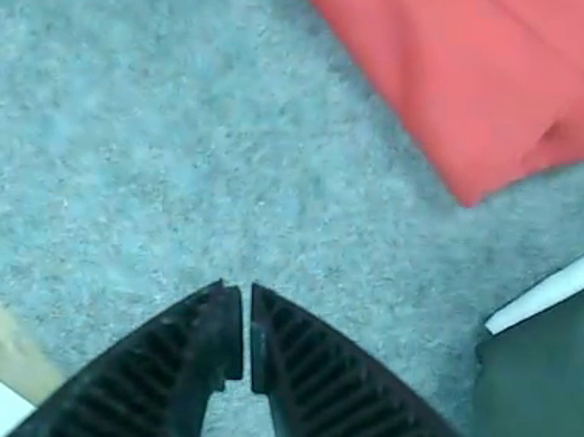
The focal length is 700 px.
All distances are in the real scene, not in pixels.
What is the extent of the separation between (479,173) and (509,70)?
0.04 meters

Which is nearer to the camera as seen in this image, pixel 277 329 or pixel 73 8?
pixel 277 329

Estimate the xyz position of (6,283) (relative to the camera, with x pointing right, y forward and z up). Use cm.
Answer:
(-10.0, 24.6, -2.3)

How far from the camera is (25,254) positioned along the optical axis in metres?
0.24

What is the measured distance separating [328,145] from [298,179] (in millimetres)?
16

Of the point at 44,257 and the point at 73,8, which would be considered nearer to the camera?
the point at 73,8

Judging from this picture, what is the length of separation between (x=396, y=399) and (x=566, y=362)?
15.8cm

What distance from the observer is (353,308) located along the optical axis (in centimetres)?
26.5

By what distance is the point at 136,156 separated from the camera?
23.5 cm

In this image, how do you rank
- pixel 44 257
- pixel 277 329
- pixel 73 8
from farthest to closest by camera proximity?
1. pixel 44 257
2. pixel 73 8
3. pixel 277 329

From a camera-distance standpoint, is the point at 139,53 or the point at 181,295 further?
the point at 181,295

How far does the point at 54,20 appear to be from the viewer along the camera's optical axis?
217 millimetres

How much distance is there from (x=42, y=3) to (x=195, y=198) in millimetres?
78

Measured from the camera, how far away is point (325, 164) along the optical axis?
0.24m

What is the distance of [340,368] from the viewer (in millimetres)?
109

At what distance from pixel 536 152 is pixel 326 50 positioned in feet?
0.27

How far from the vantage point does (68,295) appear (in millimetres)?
250

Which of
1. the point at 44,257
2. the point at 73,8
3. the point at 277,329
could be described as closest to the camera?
the point at 277,329

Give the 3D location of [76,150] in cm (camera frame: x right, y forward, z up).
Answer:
(-7.1, 23.2, 2.3)

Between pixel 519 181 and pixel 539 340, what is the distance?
5.7cm

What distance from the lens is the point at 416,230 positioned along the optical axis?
0.842 ft

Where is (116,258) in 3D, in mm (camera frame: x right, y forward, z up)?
(-62, 247, -14)

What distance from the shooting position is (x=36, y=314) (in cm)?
25.1
